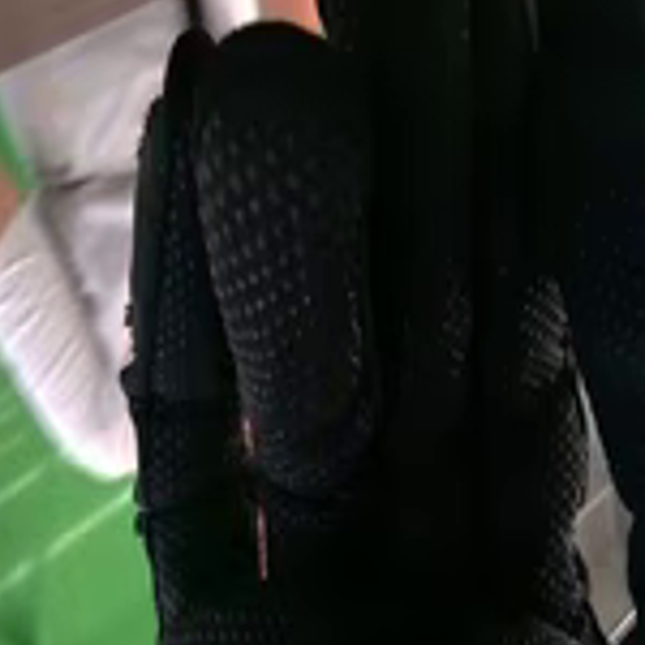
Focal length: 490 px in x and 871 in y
What's the distance from my viewpoint to the spot at 6,260?
Answer:
641 mm.
What depth does the camera see the spot at 32,101 at?
Answer:
638 mm.
The spot at 27,543 nearer to the lens than the spot at 62,135? Write 1 for yes and 0 for no.
Answer:
0
How far away from the viewer does the spot at 113,62 sit?
Answer:
658 mm.
Looking at this photo, what's the depth of the spot at 15,543?
Answer:
1111 mm.
Estimate the real-world distance between the spot at 88,234 and the spot at 15,543.
Answer:
631 mm.
